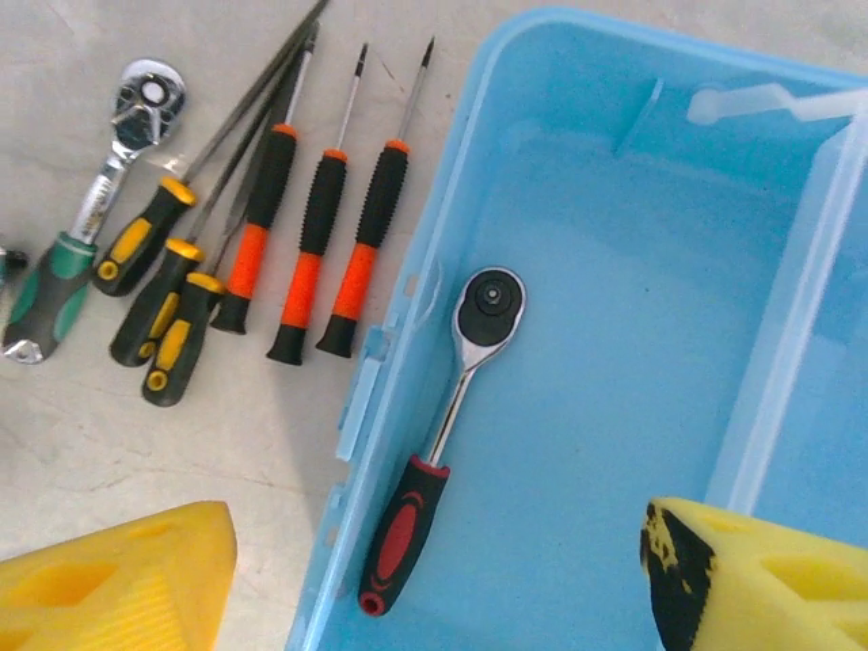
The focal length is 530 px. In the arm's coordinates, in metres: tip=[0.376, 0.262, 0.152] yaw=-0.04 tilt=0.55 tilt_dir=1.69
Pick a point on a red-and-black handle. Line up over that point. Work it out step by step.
Red-and-black handle: pixel (408, 516)
Spot straight below the gripper: (466, 436)
Gap right in the image: about -0.023 m
Gap up in the image: about -0.030 m
Image right, in the arm's axes = (cos(yaw), sin(yaw)) = (cos(-0.04), sin(-0.04)) = (0.999, -0.040)
Image up, in the arm's axes = (-sin(yaw), cos(yaw)) = (0.040, 0.999)
Move = gap right * image right + gap up * image up = -0.023 * (0.999, -0.040) + (-0.030) * (0.040, 0.999) = (-0.024, -0.029) m
Goal = tip + move = (0.376, 0.262) + (-0.024, -0.029) = (0.352, 0.233) m
Distance to move = sqrt((-0.024)^2 + (-0.029)^2) = 0.038 m
Lined up already (within 0.02 m)? 0.038 >= 0.02, so no
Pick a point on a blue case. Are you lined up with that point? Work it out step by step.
Blue case: pixel (685, 360)
Spot straight below the gripper: (466, 436)
Gap right in the image: about 0.089 m
Gap up in the image: about 0.031 m
Image right, in the arm's axes = (cos(yaw), sin(yaw)) = (cos(-0.04), sin(-0.04)) = (0.999, -0.040)
Image up, in the arm's axes = (-sin(yaw), cos(yaw)) = (0.040, 0.999)
Move = gap right * image right + gap up * image up = 0.089 * (0.999, -0.040) + 0.031 * (0.040, 0.999) = (0.090, 0.027) m
Goal = tip + move = (0.376, 0.262) + (0.090, 0.027) = (0.466, 0.289) m
Distance to move = sqrt(0.090^2 + 0.027^2) = 0.094 m
Lined up (within 0.02 m)? 0.094 >= 0.02, so no
